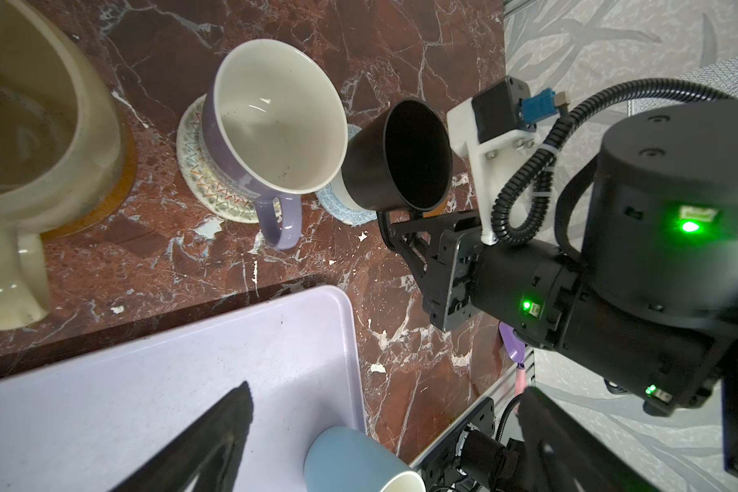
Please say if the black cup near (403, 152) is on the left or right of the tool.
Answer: Right.
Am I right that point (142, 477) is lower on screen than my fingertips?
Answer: Yes.
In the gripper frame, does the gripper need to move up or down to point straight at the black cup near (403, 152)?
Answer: Up.
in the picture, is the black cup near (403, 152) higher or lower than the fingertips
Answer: Higher.
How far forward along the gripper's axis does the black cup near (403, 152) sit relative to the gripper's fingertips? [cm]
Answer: 24.2 centimetres.
